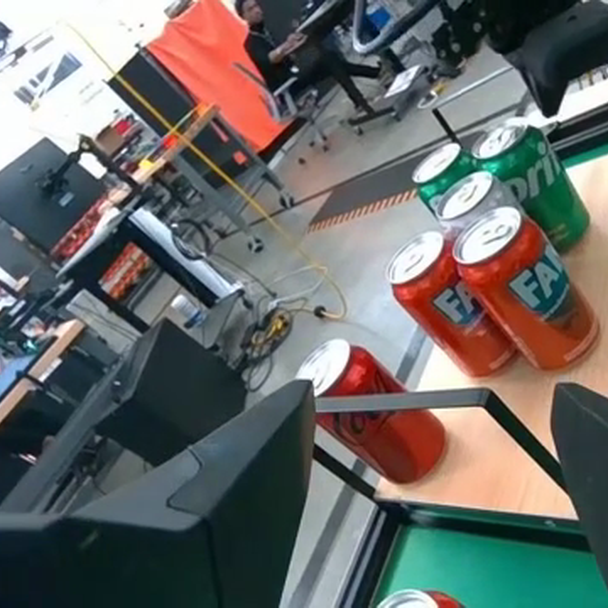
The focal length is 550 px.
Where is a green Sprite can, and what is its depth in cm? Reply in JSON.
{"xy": [512, 152], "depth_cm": 46.3}
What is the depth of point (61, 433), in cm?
248.6
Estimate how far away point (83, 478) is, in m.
2.731
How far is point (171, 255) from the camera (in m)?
3.370
